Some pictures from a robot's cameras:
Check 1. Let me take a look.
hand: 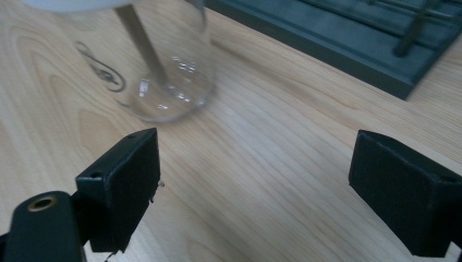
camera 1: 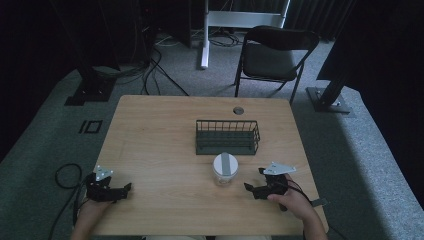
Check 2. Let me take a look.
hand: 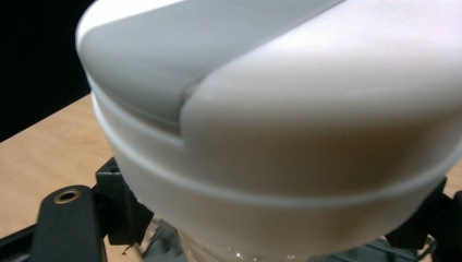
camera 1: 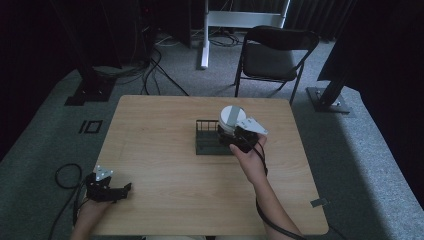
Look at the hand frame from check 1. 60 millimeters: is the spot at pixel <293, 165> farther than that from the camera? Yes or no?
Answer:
Yes
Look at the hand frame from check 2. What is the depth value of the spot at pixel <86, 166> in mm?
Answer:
348 millimeters
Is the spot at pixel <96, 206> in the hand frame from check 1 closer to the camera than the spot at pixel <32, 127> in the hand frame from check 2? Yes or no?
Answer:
Yes
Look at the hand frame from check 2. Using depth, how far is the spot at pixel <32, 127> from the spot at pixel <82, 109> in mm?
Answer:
86 millimeters
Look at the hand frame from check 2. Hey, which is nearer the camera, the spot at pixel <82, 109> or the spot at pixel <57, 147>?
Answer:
The spot at pixel <57, 147>
